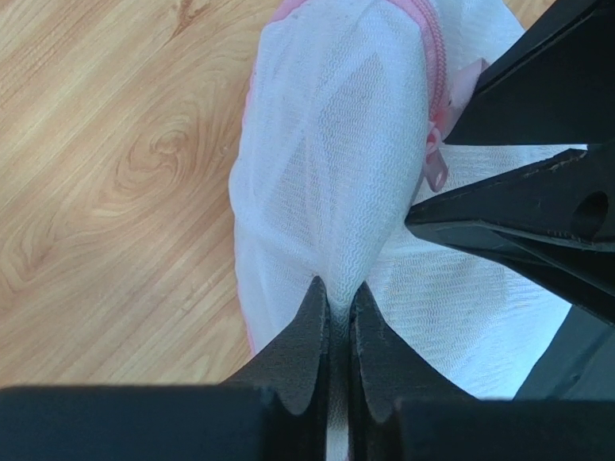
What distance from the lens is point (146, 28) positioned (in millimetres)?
249

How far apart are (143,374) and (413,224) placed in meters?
0.172

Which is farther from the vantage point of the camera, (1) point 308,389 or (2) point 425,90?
(2) point 425,90

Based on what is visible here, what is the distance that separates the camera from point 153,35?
0.819 ft

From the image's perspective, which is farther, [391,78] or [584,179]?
[391,78]

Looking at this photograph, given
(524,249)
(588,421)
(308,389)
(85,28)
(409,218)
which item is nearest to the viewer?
(588,421)

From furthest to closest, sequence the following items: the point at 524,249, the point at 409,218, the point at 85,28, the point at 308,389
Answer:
the point at 85,28, the point at 409,218, the point at 524,249, the point at 308,389

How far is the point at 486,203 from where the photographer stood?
0.384ft

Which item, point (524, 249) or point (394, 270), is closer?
point (524, 249)

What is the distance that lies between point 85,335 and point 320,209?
0.548ft

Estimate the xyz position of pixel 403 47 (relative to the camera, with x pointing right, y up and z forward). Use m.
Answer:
(0.024, 0.046, 0.128)

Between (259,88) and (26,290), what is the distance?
15.3 cm

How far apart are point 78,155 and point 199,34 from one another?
0.266 feet

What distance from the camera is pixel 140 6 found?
0.248 m

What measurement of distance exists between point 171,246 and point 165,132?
0.181 feet

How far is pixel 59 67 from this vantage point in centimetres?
24.5

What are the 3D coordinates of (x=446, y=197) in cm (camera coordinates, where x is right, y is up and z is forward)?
(3.7, 0.9, 13.5)

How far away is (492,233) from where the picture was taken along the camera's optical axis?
0.388 feet

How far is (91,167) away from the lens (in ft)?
0.817

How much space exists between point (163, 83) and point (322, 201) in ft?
0.488

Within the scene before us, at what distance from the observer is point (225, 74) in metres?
0.255

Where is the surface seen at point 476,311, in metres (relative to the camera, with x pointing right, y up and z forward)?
(0.056, -0.027, 0.168)

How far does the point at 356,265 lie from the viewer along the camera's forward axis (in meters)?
0.126
